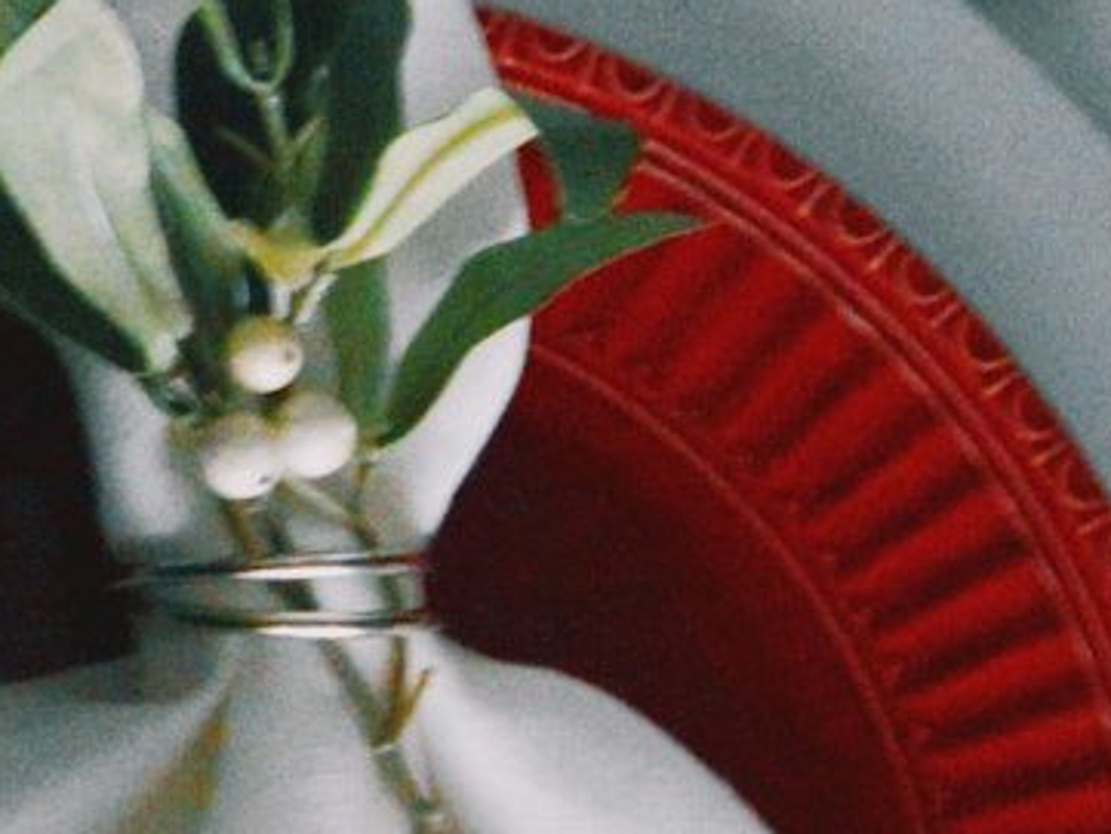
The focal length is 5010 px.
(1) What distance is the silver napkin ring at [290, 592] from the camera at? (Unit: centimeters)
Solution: 64.2
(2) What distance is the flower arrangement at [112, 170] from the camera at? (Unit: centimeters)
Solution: 61.2
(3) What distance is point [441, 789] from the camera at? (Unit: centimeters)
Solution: 63.7
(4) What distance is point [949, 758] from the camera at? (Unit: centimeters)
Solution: 68.4
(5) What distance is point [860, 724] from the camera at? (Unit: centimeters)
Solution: 68.8
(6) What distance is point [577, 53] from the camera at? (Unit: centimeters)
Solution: 68.0
